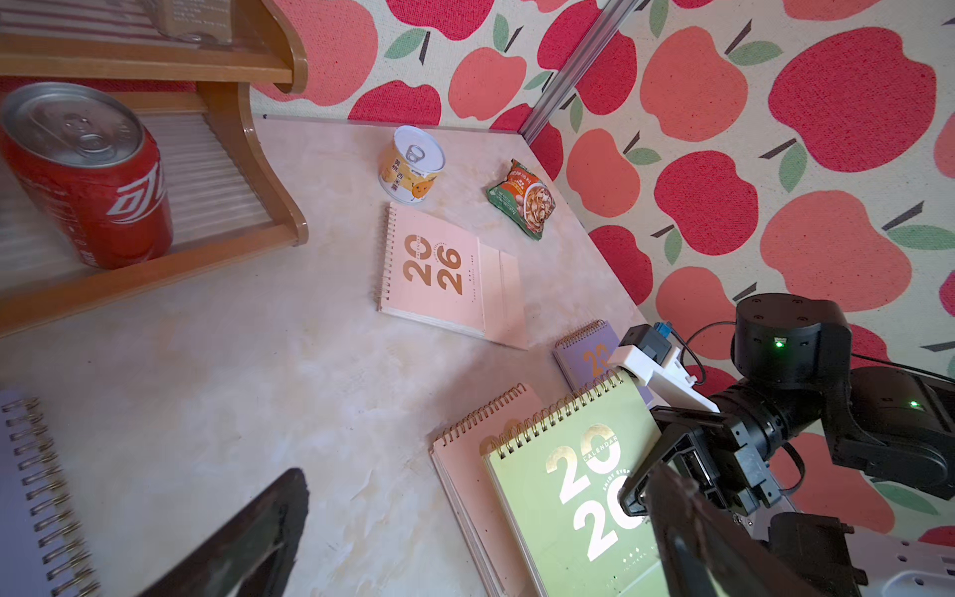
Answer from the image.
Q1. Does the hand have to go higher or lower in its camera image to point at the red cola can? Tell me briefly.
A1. Go up.

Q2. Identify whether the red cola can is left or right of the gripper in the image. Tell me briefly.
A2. Left, as far as I can tell.

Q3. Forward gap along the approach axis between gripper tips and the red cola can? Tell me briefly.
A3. Still 13.5 centimeters.

